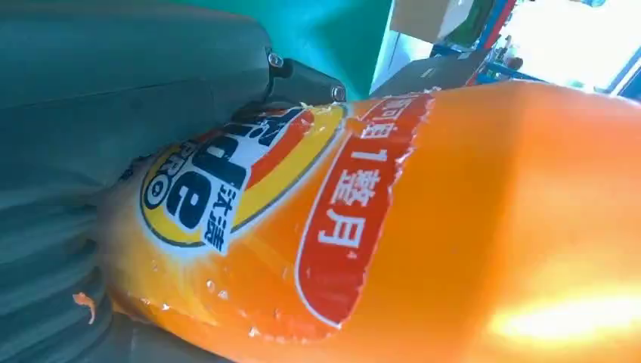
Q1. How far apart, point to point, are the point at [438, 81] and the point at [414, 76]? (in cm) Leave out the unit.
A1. 9.0

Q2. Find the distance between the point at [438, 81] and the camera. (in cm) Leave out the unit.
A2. 84.6

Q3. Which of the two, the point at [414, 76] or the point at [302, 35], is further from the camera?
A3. point at [414, 76]

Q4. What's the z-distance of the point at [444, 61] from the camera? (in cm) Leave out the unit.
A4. 96.4

